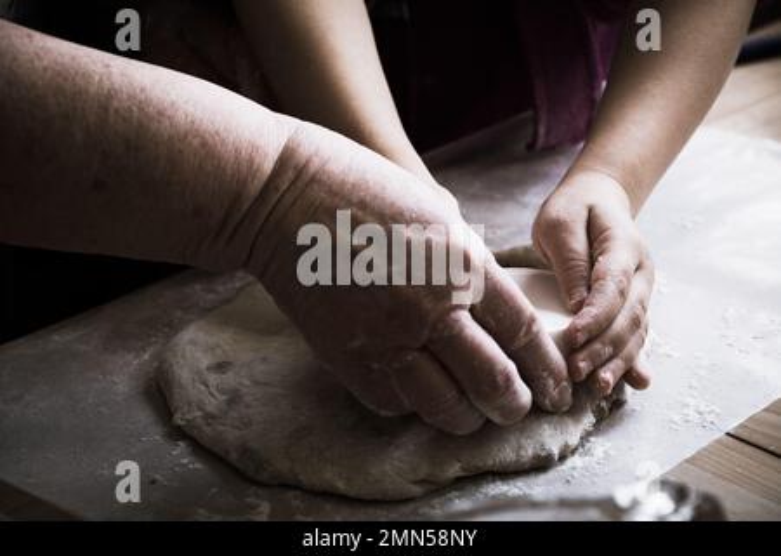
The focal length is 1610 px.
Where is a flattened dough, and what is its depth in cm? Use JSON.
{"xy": [325, 423], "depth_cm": 82.5}
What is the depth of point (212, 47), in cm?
100.9
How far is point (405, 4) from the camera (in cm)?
113.5
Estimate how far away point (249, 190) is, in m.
0.755
